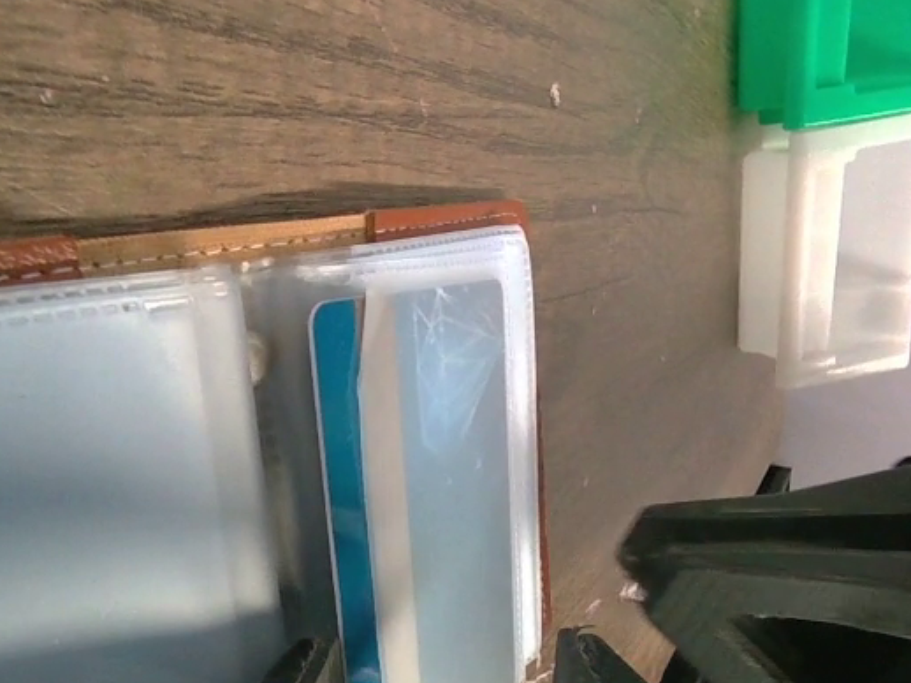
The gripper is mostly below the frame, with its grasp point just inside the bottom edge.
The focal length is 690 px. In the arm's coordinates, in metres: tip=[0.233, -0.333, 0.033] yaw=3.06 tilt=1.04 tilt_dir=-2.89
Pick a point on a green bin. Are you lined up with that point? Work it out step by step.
Green bin: pixel (822, 60)
Where the gripper would land if it went straight down: (381, 657)
Offset right in the image ≈ 0.265 m
Offset up in the image ≈ 0.156 m
Image right, in the arm's axes = (cos(yaw), sin(yaw)) = (cos(3.06), sin(3.06)) = (-0.997, 0.082)
Image up, in the arm's axes = (-sin(yaw), cos(yaw)) = (-0.082, -0.997)
Move = offset right × image right + offset up × image up = 0.265 × (-0.997, 0.082) + 0.156 × (-0.082, -0.997) = (-0.277, -0.134) m
Goal = tip + move = (0.233, -0.333) + (-0.277, -0.134) = (-0.044, -0.467) m
Length of the move = √((-0.277)² + (-0.134)²) = 0.308 m
Lined up (within 0.02 m)? 0.308 ≥ 0.02, so no
